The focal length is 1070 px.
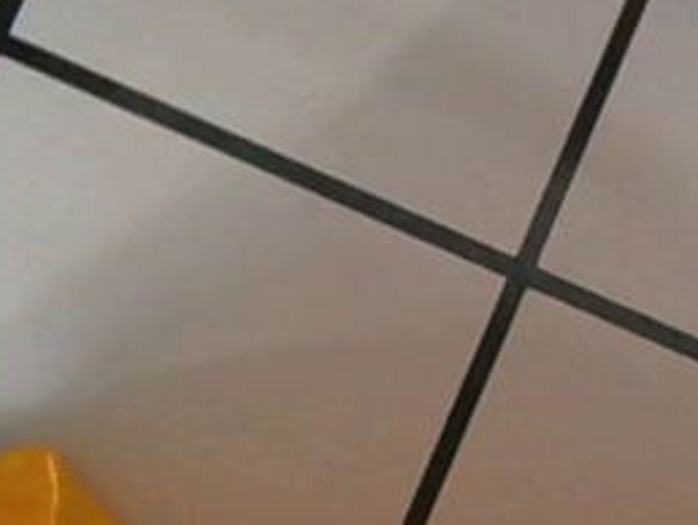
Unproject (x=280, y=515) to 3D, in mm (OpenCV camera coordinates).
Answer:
(-12, 44, 187)

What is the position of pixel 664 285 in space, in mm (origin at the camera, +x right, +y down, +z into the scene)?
(57, 4, 189)

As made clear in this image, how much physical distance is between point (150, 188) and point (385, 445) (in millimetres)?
60

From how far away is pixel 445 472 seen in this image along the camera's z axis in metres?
0.187

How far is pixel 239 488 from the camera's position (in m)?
0.188

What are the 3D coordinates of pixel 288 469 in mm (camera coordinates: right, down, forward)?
(-10, 36, 188)

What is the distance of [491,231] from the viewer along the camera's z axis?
191 millimetres

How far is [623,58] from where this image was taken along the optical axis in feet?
0.633

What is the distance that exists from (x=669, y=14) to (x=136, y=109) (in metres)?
0.097

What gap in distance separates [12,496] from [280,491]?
0.042 meters

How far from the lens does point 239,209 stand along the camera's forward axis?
0.193m

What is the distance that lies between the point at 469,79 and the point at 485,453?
67mm

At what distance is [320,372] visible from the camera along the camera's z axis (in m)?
0.189

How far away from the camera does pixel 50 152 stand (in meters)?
0.195

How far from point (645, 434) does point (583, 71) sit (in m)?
0.067

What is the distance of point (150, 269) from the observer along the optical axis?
19.2 cm

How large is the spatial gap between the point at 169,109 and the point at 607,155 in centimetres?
7.8

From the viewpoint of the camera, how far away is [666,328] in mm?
188
